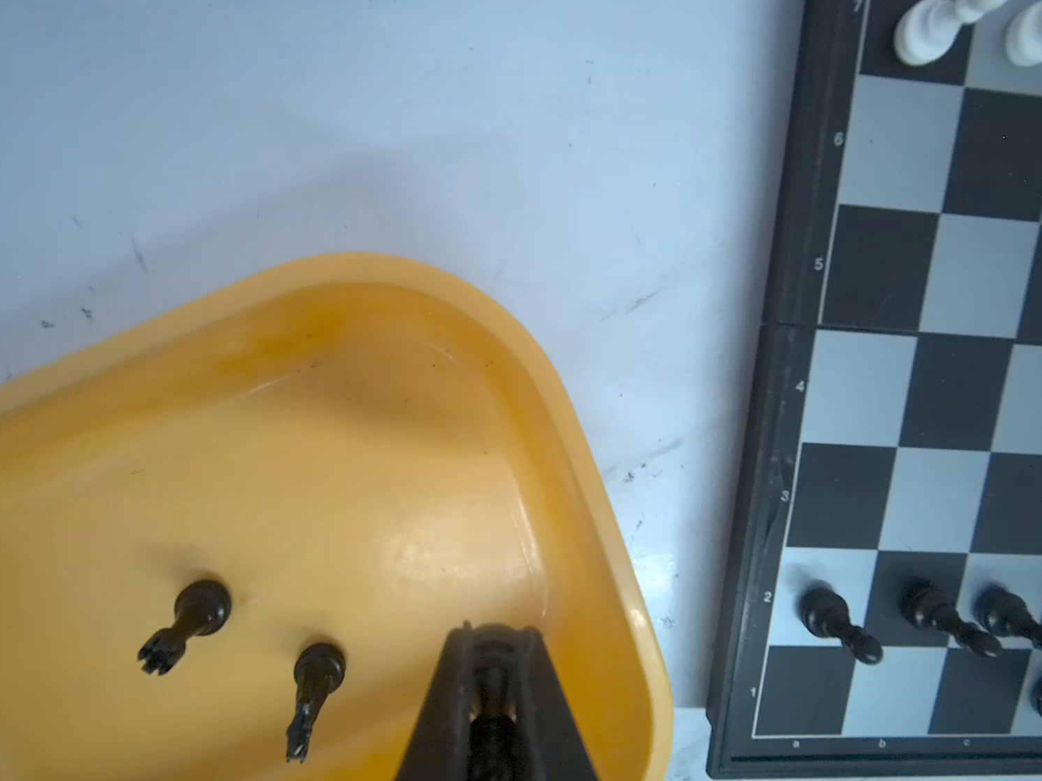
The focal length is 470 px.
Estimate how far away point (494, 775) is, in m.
0.08
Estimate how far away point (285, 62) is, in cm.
14.9
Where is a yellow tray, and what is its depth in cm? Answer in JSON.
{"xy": [323, 439], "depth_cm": 16.4}
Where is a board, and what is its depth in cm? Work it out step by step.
Position in the image: (957, 442)
Endpoints: (937, 61), (937, 773)
Apparent size = 773 - 61 = 712 px
Actual size: about 24.0 cm
Depth = focal length * actual size / apparent size = 470 * 24.0 / 712 = 15.8 cm
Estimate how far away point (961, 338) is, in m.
0.16
